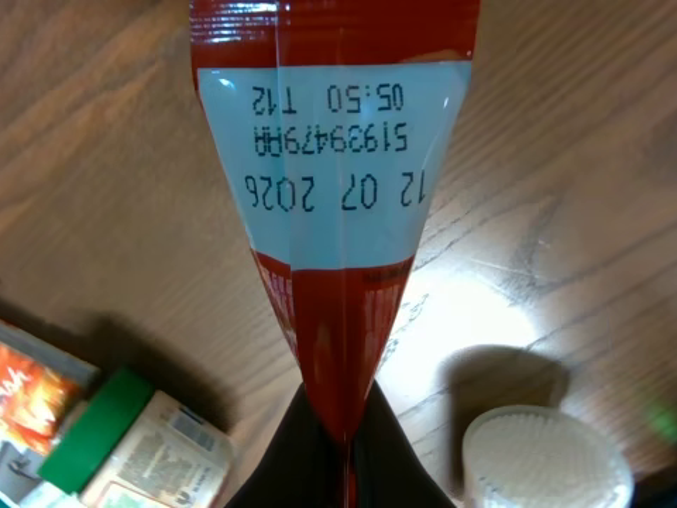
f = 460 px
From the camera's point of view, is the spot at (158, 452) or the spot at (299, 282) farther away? spot at (158, 452)
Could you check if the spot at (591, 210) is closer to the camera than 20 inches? yes
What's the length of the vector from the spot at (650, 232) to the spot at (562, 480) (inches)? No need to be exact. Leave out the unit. 5
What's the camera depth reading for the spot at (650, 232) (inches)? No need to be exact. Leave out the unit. 10
